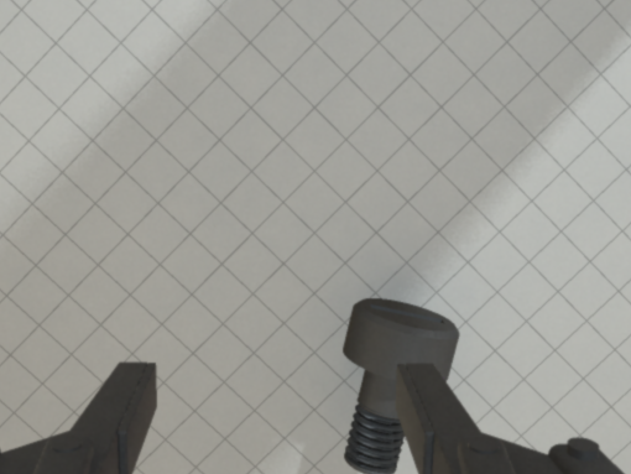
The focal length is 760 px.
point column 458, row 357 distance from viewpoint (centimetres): 23.1
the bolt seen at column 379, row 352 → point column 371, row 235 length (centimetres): 3.9
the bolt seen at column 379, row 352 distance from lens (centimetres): 20.0
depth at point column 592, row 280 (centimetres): 22.9
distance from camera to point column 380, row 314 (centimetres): 20.4
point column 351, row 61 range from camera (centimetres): 21.5
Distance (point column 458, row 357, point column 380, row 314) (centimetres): 4.1
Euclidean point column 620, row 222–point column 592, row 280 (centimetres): 1.9
